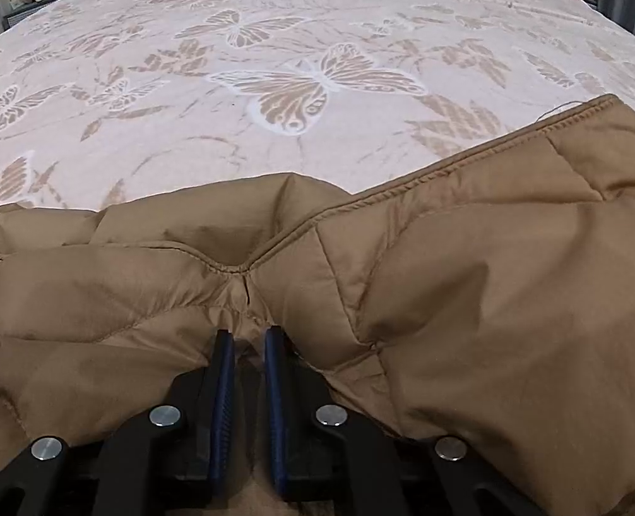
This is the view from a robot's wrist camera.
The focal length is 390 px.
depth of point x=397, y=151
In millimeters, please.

215 mm, roughly.

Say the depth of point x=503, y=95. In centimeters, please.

Depth: 27.4 cm.

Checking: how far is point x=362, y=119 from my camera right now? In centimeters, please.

Roughly 23.7 cm from the viewpoint.

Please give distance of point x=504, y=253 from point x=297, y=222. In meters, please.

0.064 m or so.

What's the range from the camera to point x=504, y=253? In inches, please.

Its depth is about 3.4 in.

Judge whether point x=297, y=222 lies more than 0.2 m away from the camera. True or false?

False

